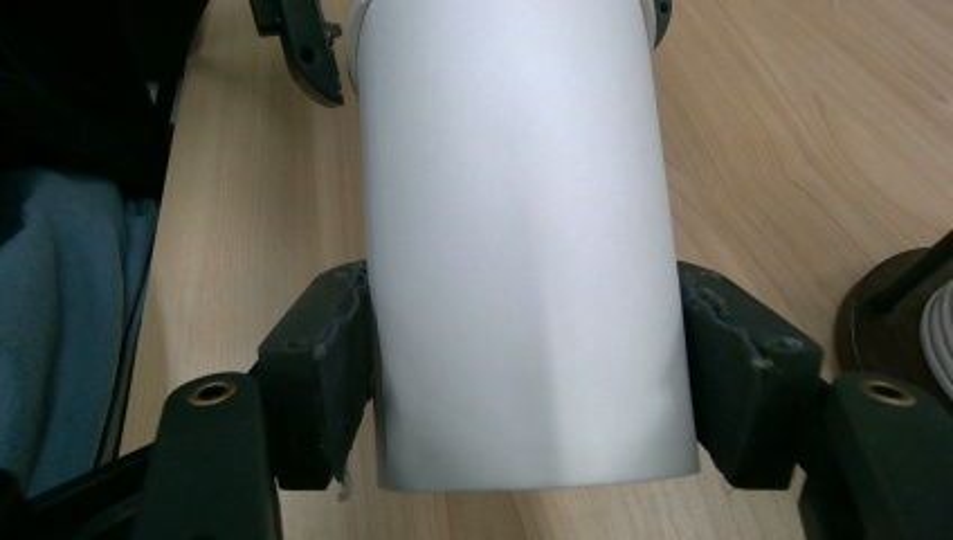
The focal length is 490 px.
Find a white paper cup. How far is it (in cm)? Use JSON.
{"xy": [522, 246], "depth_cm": 7.4}
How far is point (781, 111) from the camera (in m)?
0.259
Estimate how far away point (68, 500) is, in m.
0.062
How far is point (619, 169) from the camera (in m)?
0.079
